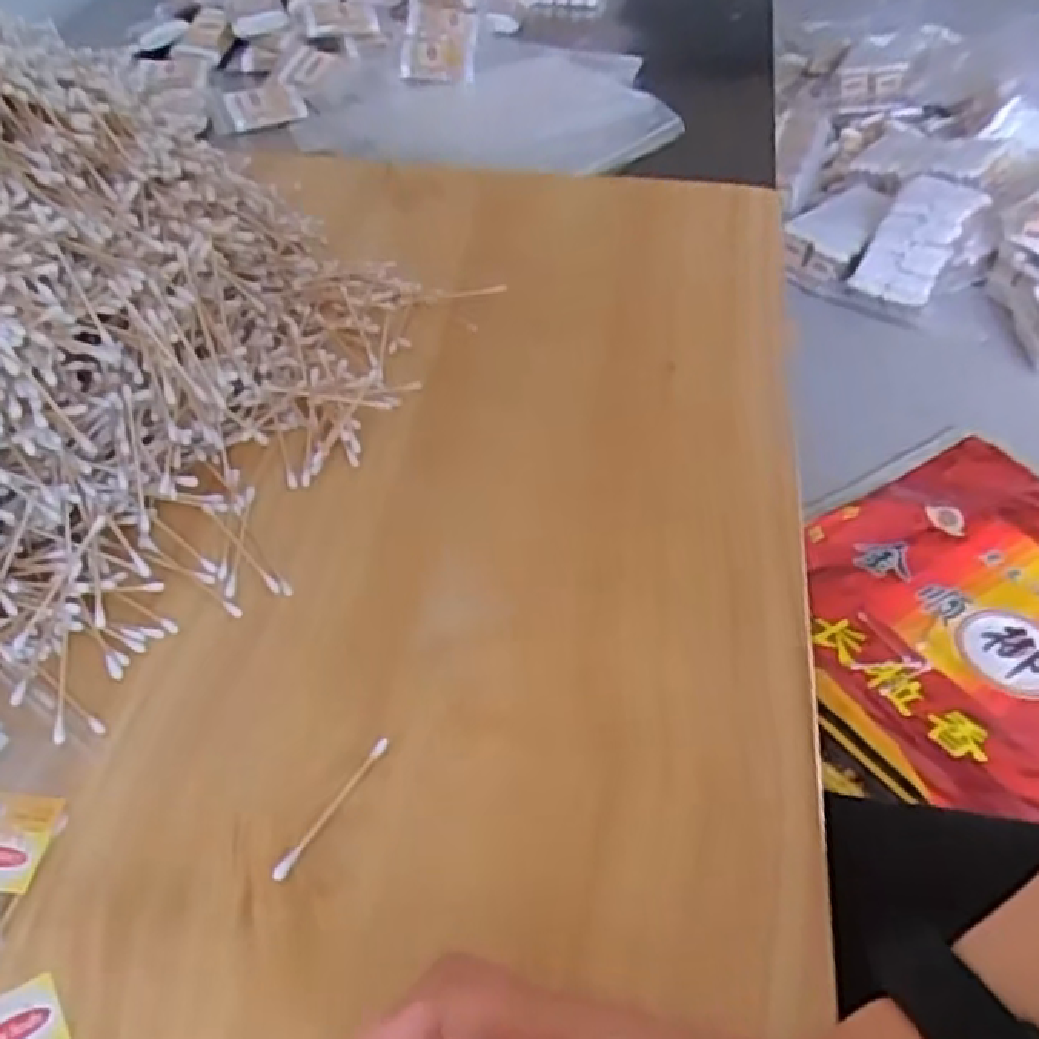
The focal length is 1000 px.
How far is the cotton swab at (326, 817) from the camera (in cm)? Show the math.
Opposite edges: (389, 740), (272, 881)
Real size ≈ 7.3 cm
Size in the image = √((389 - 272)² + (881 - 740)²) = 183 px
Distance from the camera = focal length · real size / size in the image = 1000 · 7.3 / 183 = 39.9 cm
